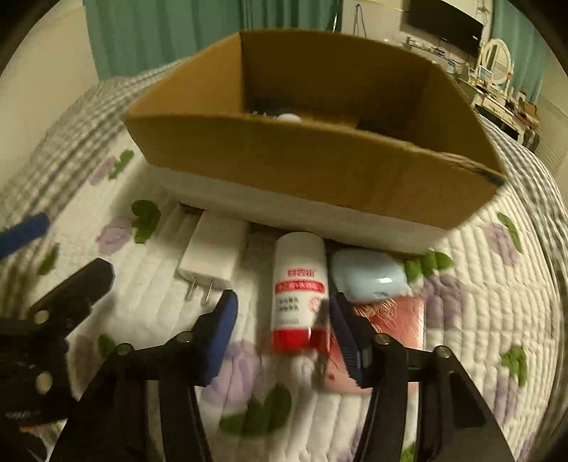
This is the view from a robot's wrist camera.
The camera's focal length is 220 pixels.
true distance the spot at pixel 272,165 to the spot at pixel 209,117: 3.5 cm.
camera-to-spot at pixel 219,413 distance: 9.7 cm.
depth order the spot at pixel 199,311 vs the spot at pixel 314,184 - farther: The spot at pixel 199,311.
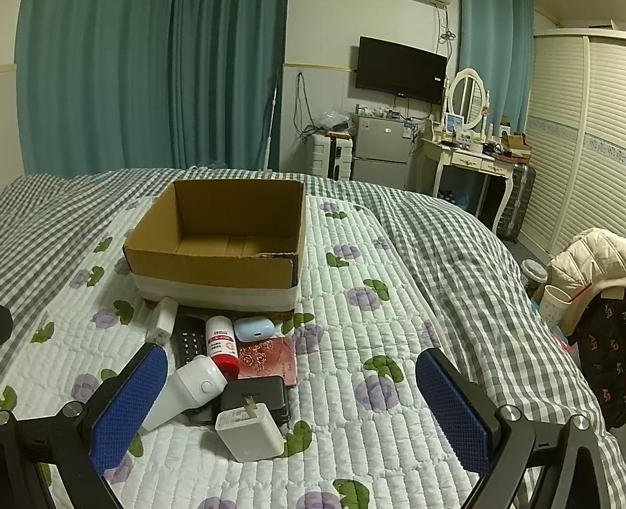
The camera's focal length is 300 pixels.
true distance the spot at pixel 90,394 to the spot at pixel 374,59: 244.0 cm.
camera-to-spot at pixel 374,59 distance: 189.2 cm.
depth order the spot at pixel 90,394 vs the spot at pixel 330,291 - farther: The spot at pixel 330,291.
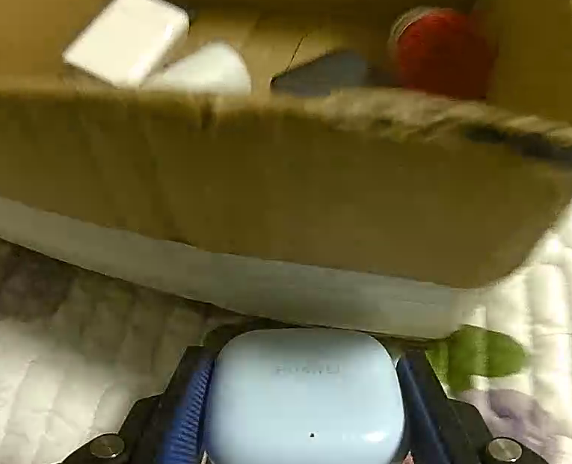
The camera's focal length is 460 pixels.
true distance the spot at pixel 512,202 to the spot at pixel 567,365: 8.9 cm.
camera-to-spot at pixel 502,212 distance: 7.2 cm.
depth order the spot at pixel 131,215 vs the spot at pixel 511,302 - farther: The spot at pixel 511,302.
